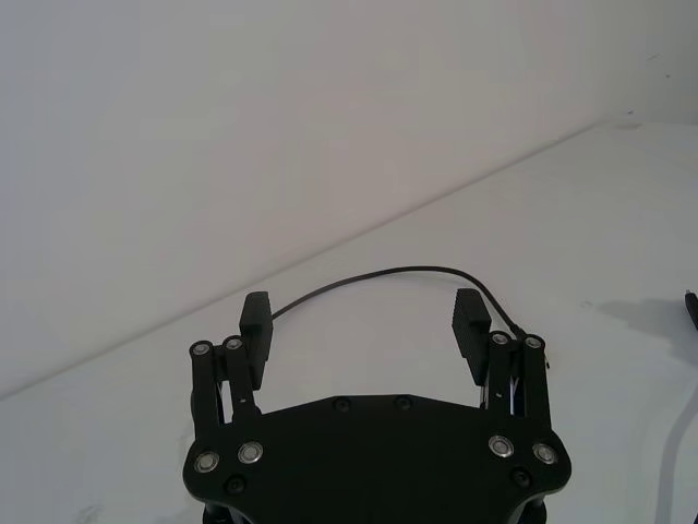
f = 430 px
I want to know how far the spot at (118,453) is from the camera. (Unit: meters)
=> 0.320 m
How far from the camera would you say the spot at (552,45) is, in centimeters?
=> 54.5 cm
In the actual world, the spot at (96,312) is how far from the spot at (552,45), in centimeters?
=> 61.4 cm
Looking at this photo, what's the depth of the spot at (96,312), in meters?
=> 0.402 m
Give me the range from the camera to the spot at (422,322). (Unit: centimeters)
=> 37.8 cm
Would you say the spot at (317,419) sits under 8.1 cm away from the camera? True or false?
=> False
